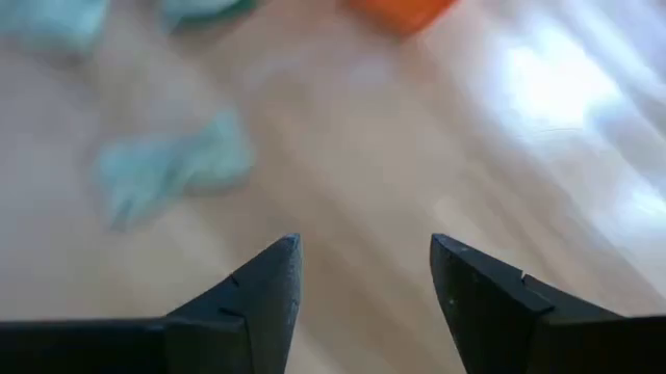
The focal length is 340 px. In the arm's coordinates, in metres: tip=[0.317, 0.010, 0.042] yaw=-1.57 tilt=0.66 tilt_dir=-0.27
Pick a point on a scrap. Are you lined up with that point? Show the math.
Scrap: at (172, 171)
Spot straight below the gripper: (335, 257)
Gap right in the image ≈ -0.076 m
Gap up in the image ≈ 0.036 m
Image right, in the arm's axes = (cos(yaw), sin(yaw)) = (cos(-1.57), sin(-1.57)) = (0.001, -1.000)
Image up, in the arm's axes = (-sin(yaw), cos(yaw)) = (1.000, 0.001)
Move = gap right * image right + gap up * image up = -0.076 * (0.001, -1.000) + 0.036 * (1.000, 0.001) = (0.036, 0.076) m
Target = tip + move = (0.317, 0.010) + (0.036, 0.076) = (0.353, 0.086) m
Distance to move = sqrt(0.036^2 + 0.076^2) = 0.084 m
Lined up (within 0.02 m)? 0.084 >= 0.02, so no
